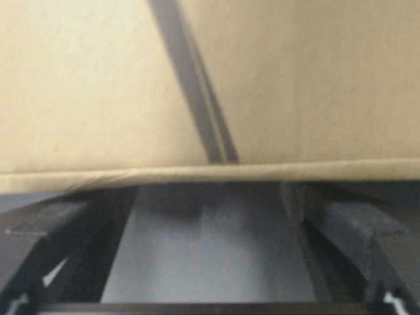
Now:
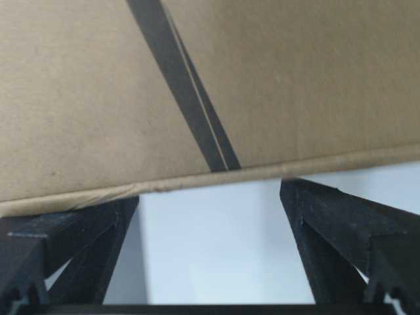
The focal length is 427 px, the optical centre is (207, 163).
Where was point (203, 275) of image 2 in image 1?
out of view
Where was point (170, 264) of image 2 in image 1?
out of view
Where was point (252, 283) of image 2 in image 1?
out of view
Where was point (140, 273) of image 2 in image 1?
out of view
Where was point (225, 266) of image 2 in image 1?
out of view
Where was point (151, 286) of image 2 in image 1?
out of view
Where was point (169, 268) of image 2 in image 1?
out of view
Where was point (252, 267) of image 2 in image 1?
out of view
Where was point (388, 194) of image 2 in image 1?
out of view
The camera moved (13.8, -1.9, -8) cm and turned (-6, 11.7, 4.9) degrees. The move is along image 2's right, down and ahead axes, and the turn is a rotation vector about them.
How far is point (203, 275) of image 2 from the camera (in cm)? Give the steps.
In image 1: out of view, so can't triangulate
Depth: about 27.5 cm
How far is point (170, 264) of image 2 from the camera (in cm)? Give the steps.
In image 1: out of view, so can't triangulate
Depth: about 27.2 cm
